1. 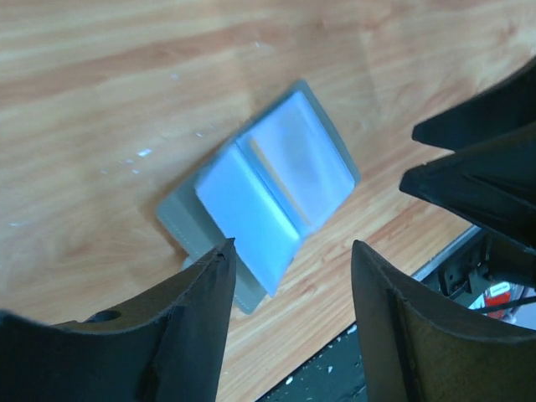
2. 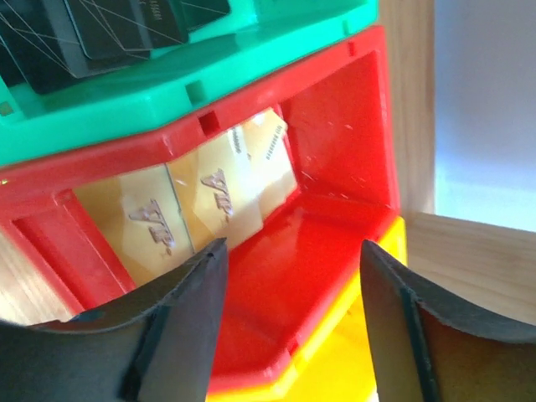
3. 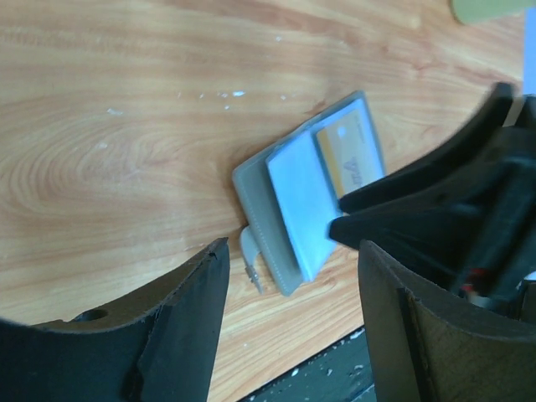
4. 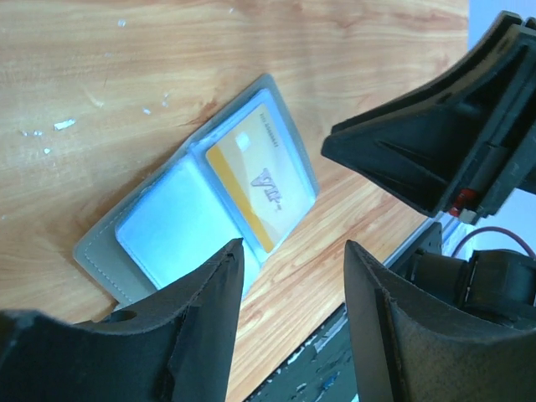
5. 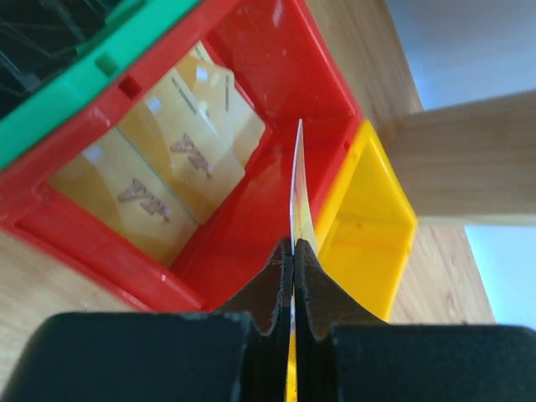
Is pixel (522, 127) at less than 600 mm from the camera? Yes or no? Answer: Yes.
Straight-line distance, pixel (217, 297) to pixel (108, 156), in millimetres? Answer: 94
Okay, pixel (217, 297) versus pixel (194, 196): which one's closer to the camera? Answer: pixel (217, 297)
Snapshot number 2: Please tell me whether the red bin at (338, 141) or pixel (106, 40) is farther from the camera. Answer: red bin at (338, 141)
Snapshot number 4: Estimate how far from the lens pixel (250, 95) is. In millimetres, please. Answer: 228
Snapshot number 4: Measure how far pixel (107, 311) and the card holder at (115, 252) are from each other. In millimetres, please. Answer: 36
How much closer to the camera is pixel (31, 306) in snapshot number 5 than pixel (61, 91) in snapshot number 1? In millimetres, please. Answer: 37
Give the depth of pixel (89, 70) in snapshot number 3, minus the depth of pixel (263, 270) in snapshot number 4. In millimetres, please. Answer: -77
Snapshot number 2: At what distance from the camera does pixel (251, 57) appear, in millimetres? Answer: 123
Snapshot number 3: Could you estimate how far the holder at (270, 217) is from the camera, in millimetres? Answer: 245
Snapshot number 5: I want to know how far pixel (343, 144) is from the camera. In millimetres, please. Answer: 233
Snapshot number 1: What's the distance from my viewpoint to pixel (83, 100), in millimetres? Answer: 219
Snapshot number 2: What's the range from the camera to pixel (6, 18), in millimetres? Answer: 135
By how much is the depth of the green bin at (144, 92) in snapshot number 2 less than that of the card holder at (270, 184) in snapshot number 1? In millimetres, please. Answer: 168
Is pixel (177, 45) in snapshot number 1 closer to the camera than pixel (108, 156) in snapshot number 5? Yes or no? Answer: No.
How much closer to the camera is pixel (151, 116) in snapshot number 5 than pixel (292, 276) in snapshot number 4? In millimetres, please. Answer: 74
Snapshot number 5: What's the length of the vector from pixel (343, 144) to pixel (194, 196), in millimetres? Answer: 102
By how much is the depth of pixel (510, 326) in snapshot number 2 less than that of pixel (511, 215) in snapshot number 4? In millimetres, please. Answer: 546
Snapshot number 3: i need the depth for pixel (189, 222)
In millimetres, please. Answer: 224
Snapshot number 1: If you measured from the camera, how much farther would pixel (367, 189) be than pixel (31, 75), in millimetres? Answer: 127
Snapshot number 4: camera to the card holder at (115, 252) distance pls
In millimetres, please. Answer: 167
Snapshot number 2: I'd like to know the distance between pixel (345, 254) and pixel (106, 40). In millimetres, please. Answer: 159
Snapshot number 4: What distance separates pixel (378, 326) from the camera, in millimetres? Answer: 87
